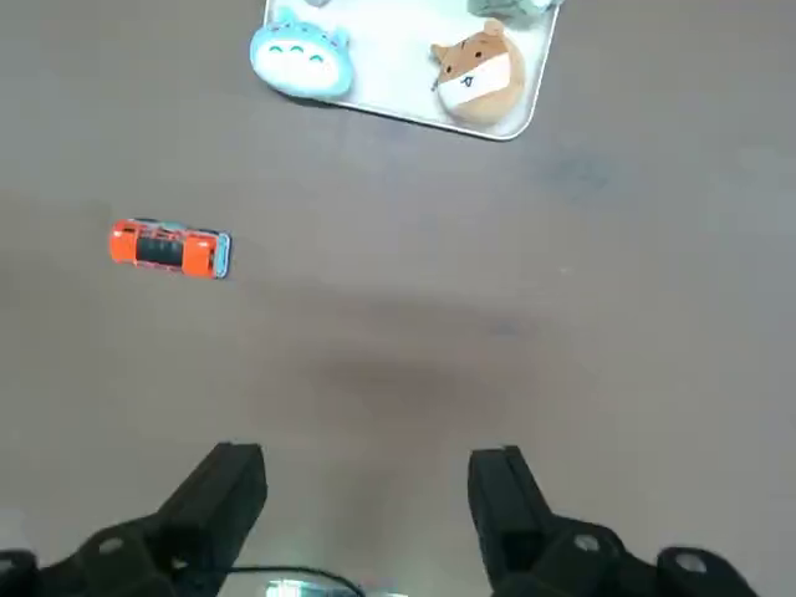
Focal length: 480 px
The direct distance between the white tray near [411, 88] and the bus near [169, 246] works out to 12.4 inches.
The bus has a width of 2.0 inches.
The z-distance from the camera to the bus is 20.0 inches.
